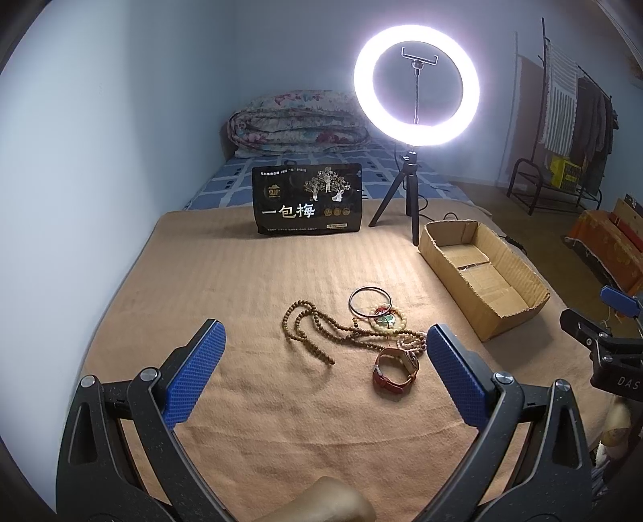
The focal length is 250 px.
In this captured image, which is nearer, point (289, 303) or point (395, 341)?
point (395, 341)

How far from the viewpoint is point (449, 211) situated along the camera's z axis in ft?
2.166

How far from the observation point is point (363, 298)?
39.9cm

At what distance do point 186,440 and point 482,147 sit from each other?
239.9cm

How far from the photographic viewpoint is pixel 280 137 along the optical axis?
3.647 ft

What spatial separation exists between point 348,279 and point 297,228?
0.579 ft

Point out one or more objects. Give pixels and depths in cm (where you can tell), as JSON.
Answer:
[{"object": "ring light", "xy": [416, 82]}, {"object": "blanket", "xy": [249, 273], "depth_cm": 44.7}]

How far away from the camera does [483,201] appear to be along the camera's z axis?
159.2cm

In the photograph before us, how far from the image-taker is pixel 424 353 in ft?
1.010

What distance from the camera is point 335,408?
25.0 centimetres

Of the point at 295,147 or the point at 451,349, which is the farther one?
the point at 295,147

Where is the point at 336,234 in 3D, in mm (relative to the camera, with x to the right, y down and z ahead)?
(32, -42, 555)

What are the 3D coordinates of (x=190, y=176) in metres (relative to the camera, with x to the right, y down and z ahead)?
(-0.487, -0.285, 0.792)

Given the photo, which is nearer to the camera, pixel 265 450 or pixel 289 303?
pixel 265 450

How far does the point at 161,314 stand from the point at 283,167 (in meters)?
0.374

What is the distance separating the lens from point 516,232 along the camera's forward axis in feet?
4.037

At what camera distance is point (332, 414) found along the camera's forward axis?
0.801 ft

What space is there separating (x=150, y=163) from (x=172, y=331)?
48.5cm
